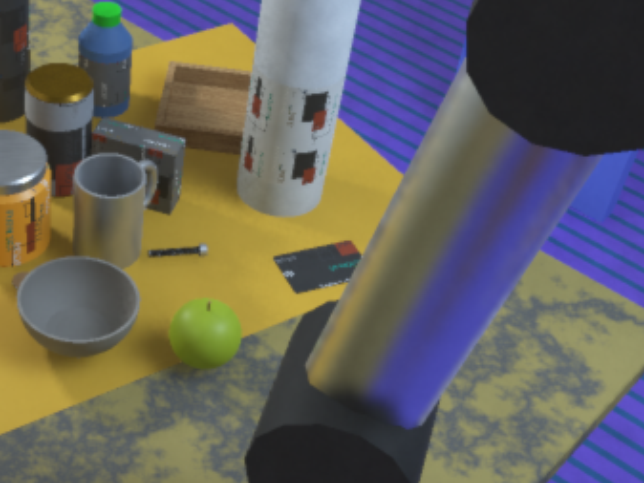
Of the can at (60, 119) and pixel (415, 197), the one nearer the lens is pixel (415, 197).
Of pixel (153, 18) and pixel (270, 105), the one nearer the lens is pixel (270, 105).
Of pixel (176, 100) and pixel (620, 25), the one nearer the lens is pixel (620, 25).
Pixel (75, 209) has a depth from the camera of 111.5 cm.
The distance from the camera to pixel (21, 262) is 112.3 cm.
